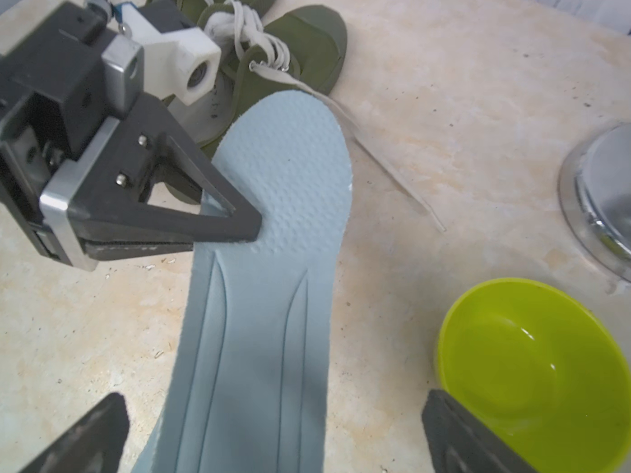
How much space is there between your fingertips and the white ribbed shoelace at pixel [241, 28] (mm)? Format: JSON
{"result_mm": 268}
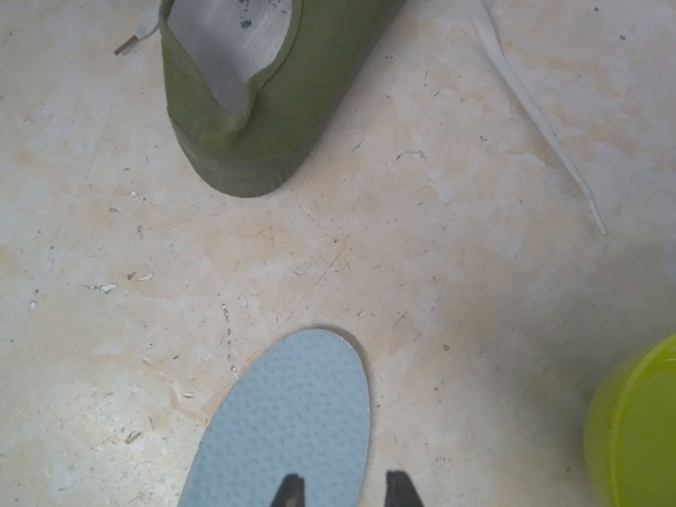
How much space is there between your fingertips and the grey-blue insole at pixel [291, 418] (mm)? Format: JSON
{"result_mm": 117}
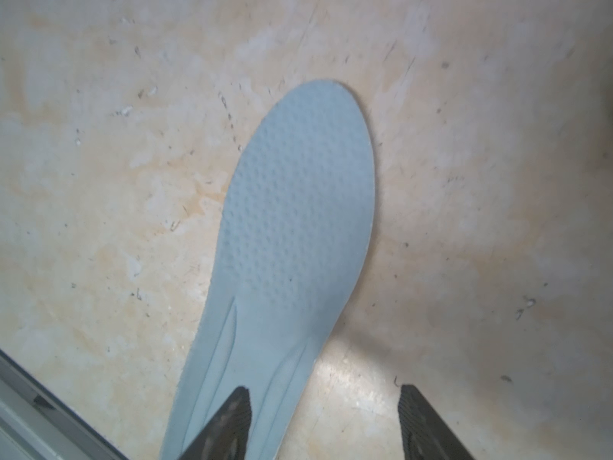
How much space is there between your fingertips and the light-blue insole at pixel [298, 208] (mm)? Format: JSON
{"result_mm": 82}
